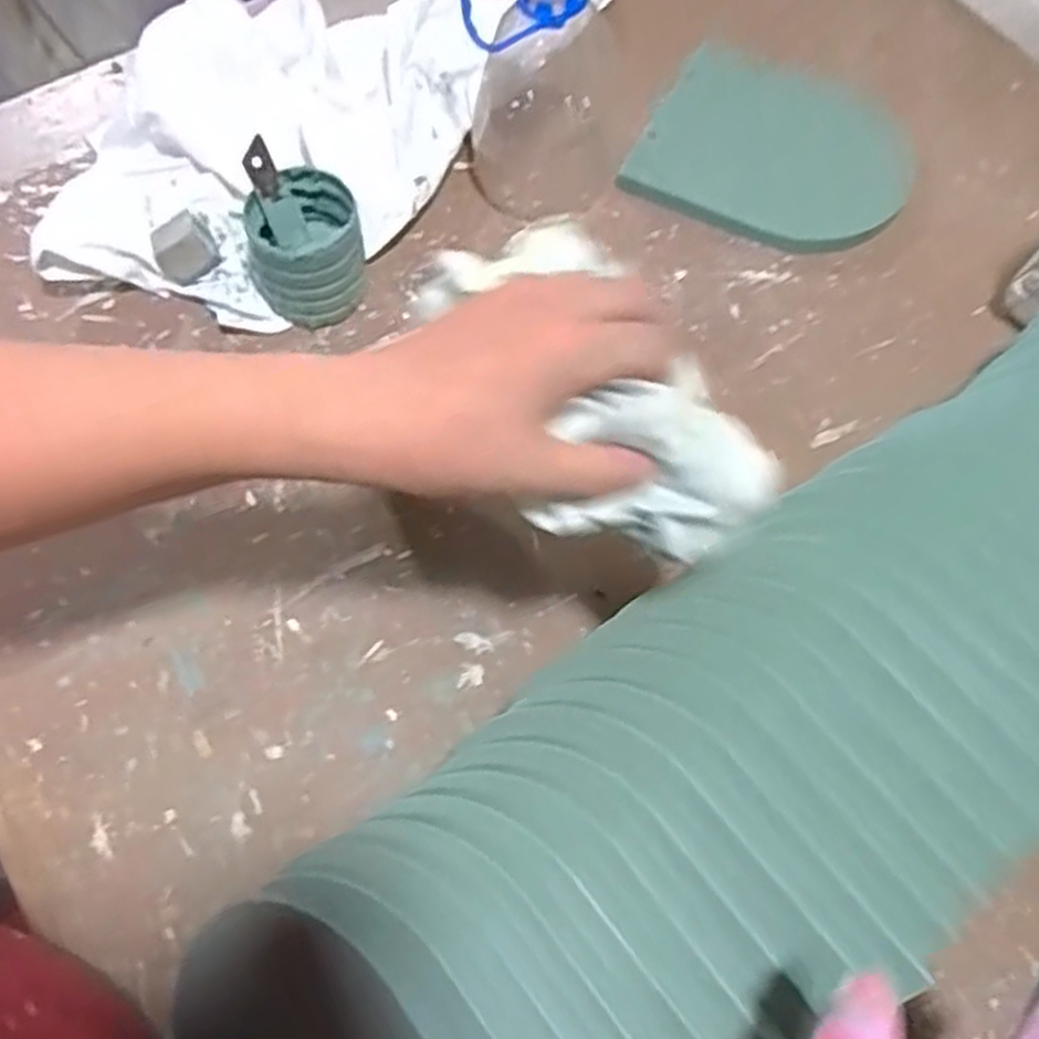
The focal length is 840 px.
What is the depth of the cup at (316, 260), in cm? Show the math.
Opposite edges: (307, 168), (307, 330)
True span ≈ 9.8 cm
Apparent span = 330 - 168 = 162 px
Distance from the camera = focal length × true span / apparent span = 840 × 9.8 / 162 = 50.8 cm
